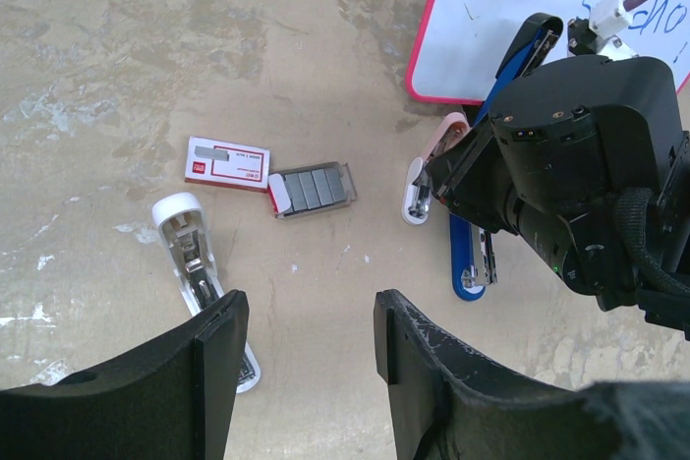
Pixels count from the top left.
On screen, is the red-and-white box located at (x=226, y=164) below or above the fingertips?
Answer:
above
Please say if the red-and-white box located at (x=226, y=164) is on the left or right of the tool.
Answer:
left
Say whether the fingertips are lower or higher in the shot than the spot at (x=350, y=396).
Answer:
higher
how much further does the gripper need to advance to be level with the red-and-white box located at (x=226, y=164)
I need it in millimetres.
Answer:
199
